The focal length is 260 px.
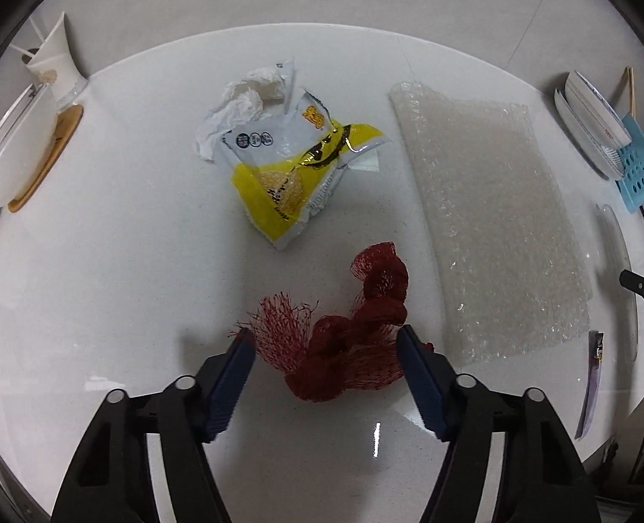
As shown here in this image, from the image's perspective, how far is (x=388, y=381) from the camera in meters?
0.117

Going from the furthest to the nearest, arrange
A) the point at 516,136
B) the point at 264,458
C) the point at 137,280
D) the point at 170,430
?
the point at 516,136, the point at 137,280, the point at 264,458, the point at 170,430

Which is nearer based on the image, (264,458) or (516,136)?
(264,458)

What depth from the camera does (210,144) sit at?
0.475ft

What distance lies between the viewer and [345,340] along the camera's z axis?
0.368 feet

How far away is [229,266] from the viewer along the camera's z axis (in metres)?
0.138

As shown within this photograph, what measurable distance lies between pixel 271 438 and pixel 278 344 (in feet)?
0.180

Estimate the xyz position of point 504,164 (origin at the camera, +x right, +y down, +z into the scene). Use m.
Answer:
(0.159, -0.086, 0.175)

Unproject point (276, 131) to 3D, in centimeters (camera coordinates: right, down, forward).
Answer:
(-3.1, -8.8, 15.8)

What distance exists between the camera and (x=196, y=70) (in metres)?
0.204

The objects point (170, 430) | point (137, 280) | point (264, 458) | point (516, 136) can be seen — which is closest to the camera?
point (170, 430)

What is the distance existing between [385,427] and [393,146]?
18.1 cm

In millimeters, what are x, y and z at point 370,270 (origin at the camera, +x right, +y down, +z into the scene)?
(21, 4, 111)

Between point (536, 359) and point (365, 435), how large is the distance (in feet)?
0.429

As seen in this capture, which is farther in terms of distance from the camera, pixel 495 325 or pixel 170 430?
pixel 495 325

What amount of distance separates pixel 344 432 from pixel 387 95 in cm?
25.3

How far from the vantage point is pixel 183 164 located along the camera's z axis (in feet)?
0.522

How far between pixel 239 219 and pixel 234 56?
0.725ft

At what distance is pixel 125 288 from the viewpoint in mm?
130

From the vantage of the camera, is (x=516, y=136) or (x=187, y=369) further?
(x=516, y=136)

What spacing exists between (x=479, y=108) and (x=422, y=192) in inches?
6.22

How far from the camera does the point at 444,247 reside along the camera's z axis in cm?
14.6

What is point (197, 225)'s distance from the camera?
144 millimetres
